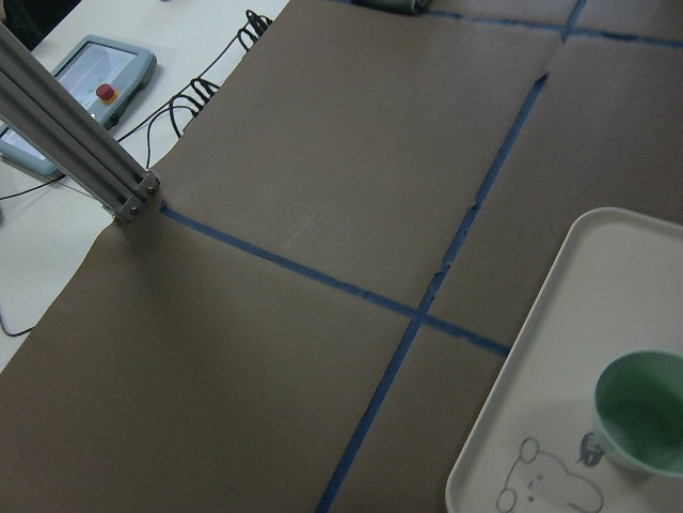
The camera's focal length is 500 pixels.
Along the camera's viewing axis, the point at (129,124) is 854 mm out.
Measured from the camera, the closer of the point at (319,494) and the point at (46,203) is the point at (319,494).
Measured from the camera, the point at (601,297) is 412 mm away.
The camera sees the point at (83,162) at a depth of 539 mm.
Along the camera's viewing axis, the point at (282,381) is 460 mm out.
